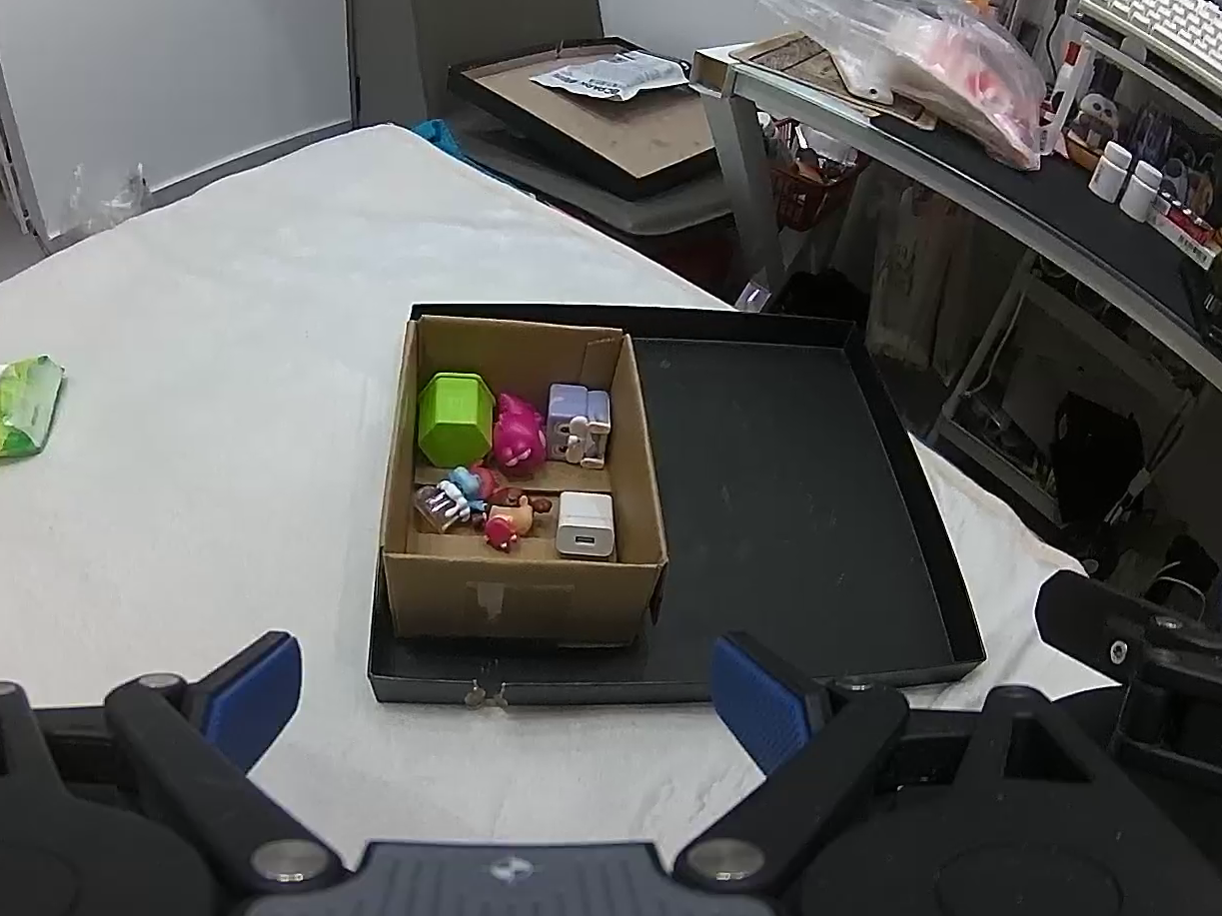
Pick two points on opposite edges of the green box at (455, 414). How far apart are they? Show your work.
Physical size ~ 6.5 cm
Edges: (454, 466), (457, 373)
Size in pixels = sqrt((457 - 454)**2 + (466 - 373)**2) = 93 px
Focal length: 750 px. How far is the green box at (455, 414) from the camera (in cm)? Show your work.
Depth = focal length * physical size / size in pixels = 750 * 6.5 / 93 = 52.4 cm
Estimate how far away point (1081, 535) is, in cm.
73.0
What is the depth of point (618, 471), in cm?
49.2
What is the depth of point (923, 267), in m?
0.792
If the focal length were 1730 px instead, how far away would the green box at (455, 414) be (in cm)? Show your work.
Depth = focal length * physical size / size in pixels = 1730 * 6.5 / 93 = 120.9 cm
